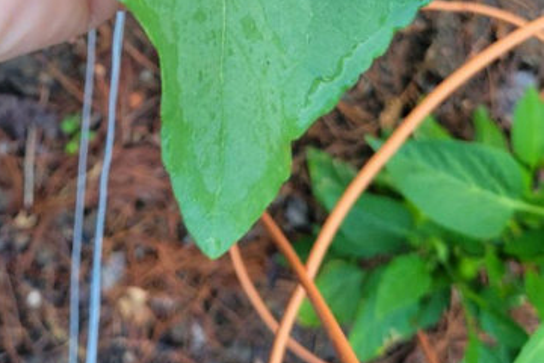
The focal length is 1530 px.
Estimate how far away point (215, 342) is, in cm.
78.9
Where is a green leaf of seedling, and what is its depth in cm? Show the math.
Pixel: (461, 185)
Edges: (390, 162), (532, 209)
Span in pixels = √((532 − 390)² + (209 − 162)²) = 150 px
Physical span ≈ 6.5 cm
Distance from the camera = focal length × physical span ÷ span in pixels = 1530 × 6.5 ÷ 150 = 66.3 cm
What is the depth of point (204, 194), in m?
0.507
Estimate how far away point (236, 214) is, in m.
0.509
